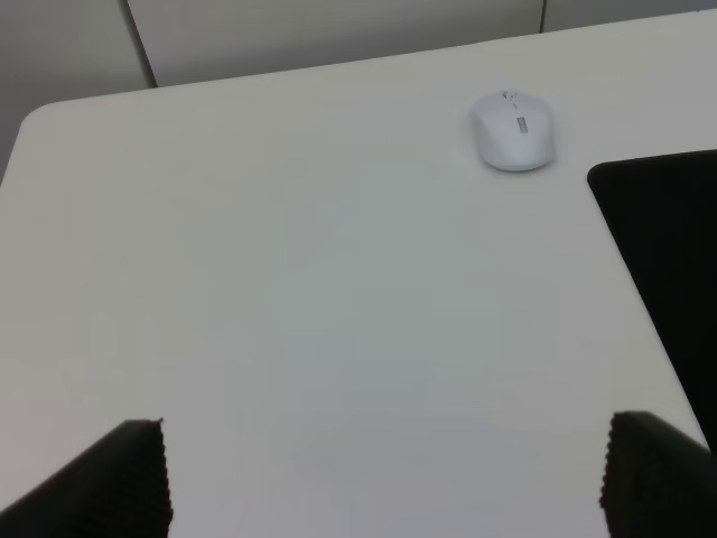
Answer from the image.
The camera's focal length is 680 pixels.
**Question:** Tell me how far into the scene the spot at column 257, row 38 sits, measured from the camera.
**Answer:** 65.6cm.

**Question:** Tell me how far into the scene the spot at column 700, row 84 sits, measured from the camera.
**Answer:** 59.4cm.

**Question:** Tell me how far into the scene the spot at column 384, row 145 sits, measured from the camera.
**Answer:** 56.2cm.

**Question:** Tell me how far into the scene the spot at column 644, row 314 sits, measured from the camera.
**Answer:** 43.7cm.

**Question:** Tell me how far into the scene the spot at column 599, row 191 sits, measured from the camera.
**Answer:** 51.0cm.

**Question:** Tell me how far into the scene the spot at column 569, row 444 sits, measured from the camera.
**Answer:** 38.4cm.

